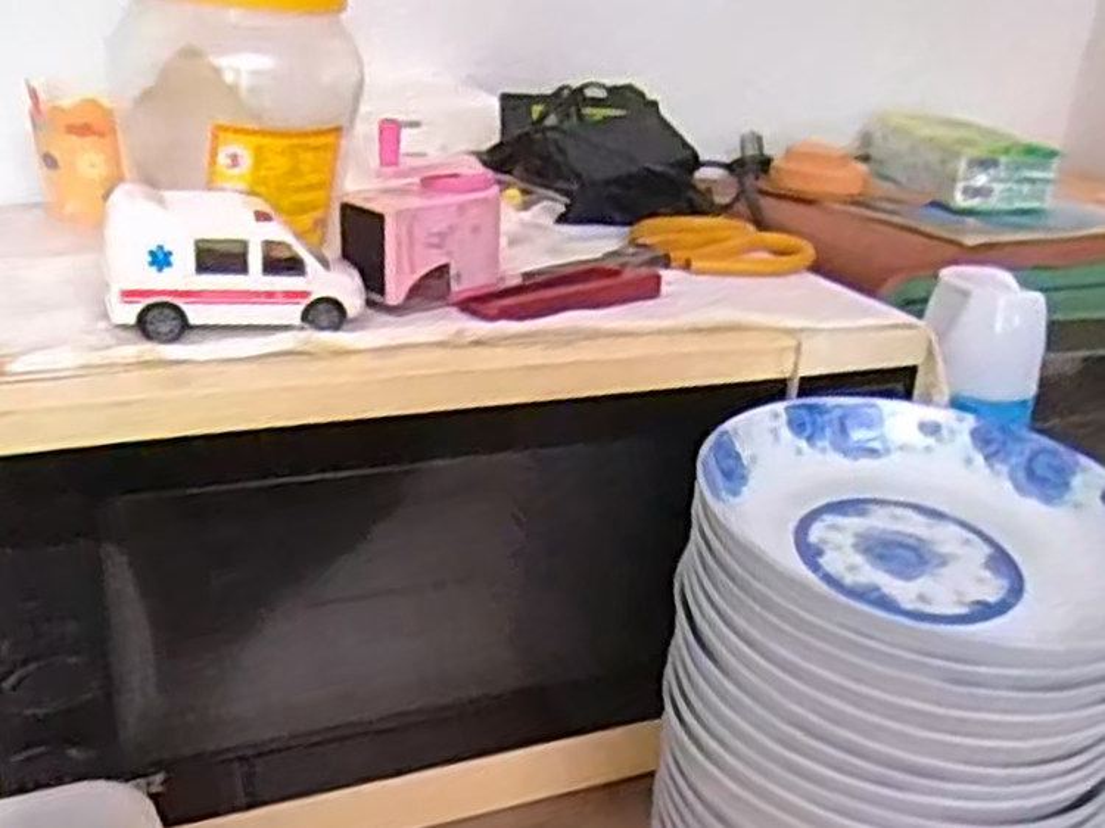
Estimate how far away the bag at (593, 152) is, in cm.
74.0
